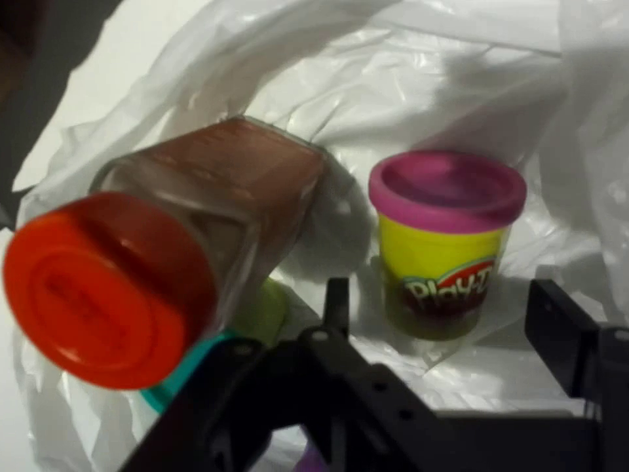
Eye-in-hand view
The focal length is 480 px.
Need to know the nearer one: the tipped pink-lidded tub seen at (x=445, y=252) or the spot at pixel (x=45, y=127). Answer: The tipped pink-lidded tub seen at (x=445, y=252)
Find the distance between the spot at pixel (x=336, y=420) and the camera. Write numbers in words. Answer: One hundred one millimetres
Give me the direct distance from the tipped pink-lidded tub seen at (x=445, y=252) to the spot at pixel (x=336, y=420). Write numbers in words. Answer: Sixty-five millimetres
